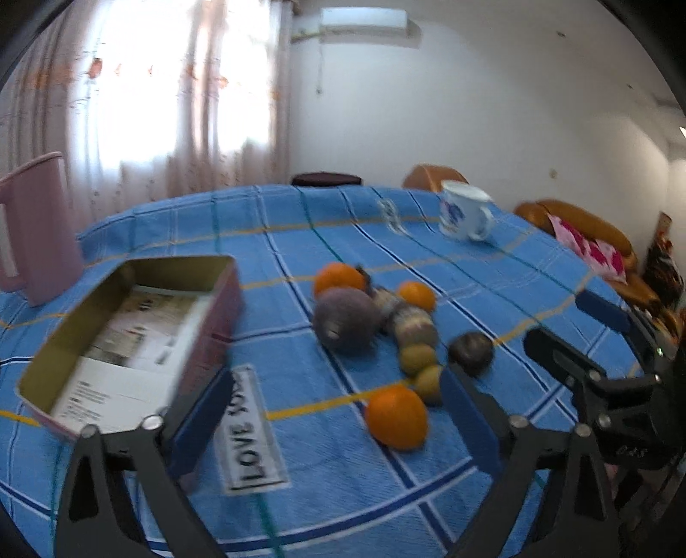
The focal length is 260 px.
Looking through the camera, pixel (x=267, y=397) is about sixteen centimetres away.
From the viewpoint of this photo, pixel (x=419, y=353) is eighteen centimetres away.
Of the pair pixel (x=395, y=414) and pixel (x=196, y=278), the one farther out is pixel (x=196, y=278).
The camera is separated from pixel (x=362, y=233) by forty-two centimetres.
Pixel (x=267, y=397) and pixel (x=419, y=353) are eleven centimetres apart.
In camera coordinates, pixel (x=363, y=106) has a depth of two hundred one centimetres.
